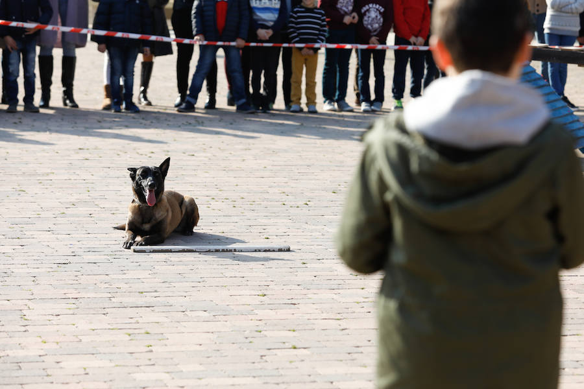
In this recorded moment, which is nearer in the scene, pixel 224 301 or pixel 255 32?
pixel 224 301

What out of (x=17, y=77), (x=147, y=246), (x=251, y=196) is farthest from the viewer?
(x=17, y=77)

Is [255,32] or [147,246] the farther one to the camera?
[255,32]

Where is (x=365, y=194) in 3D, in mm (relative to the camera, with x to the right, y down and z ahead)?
(193, 1, 2365)

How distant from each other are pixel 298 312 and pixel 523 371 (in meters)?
3.59

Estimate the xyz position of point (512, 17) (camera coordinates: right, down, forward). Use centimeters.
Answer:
(54, -44, 220)

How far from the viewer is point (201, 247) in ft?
24.3

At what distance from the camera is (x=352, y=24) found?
49.6ft

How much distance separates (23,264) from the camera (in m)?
6.89

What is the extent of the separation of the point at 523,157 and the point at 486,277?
320 millimetres

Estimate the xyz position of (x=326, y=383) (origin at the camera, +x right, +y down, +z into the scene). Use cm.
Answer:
(18, 100, 471)

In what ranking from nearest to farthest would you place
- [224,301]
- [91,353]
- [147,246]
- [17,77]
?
[91,353], [224,301], [147,246], [17,77]

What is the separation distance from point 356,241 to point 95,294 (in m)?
4.14

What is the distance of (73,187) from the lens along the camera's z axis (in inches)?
383

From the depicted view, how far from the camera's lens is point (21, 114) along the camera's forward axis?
14.2m

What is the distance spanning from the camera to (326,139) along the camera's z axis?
13.1 meters

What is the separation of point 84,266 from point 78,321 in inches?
51.5

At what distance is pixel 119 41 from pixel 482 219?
1276 cm

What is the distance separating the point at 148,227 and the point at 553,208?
574 centimetres

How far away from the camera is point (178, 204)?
26.5 feet

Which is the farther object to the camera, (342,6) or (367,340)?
(342,6)

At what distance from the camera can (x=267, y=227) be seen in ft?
27.2

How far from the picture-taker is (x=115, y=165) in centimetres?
1086
